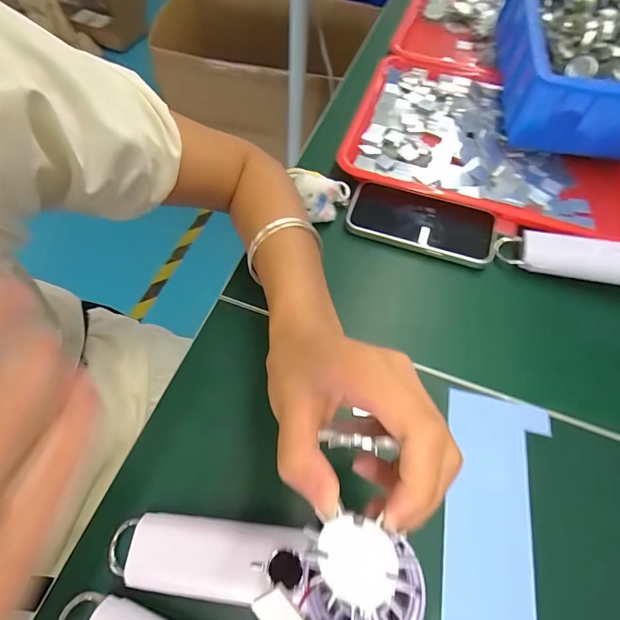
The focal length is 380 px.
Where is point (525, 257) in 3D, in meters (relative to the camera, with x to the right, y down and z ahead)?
(0.206, -0.051, 0.372)

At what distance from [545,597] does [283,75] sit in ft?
3.479

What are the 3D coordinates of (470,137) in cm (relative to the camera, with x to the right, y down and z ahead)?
(19.4, -20.8, 46.6)

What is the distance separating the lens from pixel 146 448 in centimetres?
29.2

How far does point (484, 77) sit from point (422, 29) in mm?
161

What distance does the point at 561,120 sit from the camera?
405 millimetres

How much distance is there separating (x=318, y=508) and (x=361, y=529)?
0.019 metres

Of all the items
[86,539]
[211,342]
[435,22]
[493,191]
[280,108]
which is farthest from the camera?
[280,108]

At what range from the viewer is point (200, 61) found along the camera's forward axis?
3.296 feet

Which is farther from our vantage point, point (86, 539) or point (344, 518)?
point (86, 539)

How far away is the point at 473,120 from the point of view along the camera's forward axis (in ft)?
1.571

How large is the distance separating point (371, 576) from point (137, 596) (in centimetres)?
17.3

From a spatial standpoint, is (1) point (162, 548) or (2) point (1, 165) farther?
(1) point (162, 548)

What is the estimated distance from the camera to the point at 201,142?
0.315m

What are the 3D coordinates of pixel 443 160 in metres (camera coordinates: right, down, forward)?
(0.154, -0.174, 0.446)

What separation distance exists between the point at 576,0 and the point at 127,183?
1.933ft

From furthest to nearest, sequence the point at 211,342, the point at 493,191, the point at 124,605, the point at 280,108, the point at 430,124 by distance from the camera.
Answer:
the point at 280,108 > the point at 430,124 > the point at 493,191 > the point at 211,342 > the point at 124,605

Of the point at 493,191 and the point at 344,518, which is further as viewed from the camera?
the point at 493,191

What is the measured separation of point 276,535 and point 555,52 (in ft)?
1.854

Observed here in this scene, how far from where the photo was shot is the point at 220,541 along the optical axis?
23.8cm

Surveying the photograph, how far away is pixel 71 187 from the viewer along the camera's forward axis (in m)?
0.214

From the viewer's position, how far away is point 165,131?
25.3cm

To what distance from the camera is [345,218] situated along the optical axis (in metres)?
0.395
